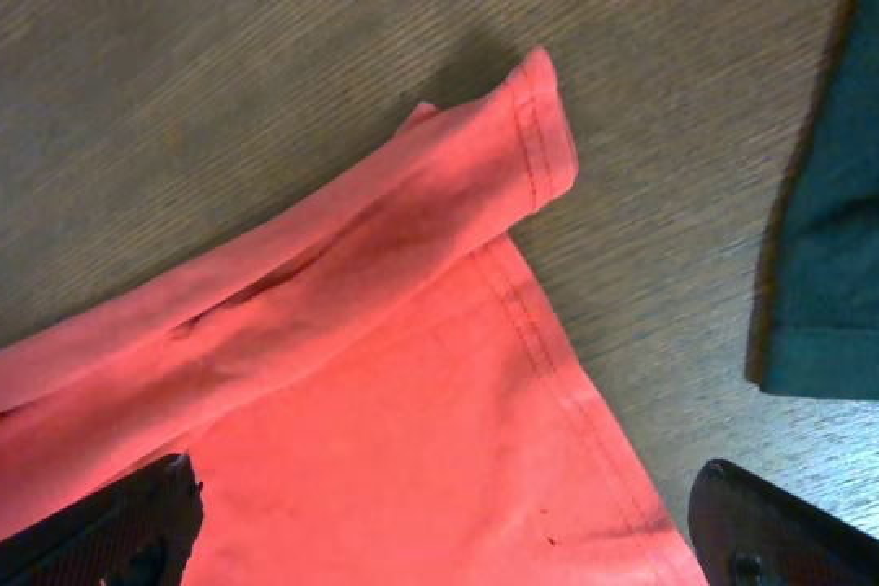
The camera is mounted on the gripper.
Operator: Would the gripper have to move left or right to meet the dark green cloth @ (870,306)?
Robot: right
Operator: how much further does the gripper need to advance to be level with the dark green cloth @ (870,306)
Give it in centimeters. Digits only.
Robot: 7.8
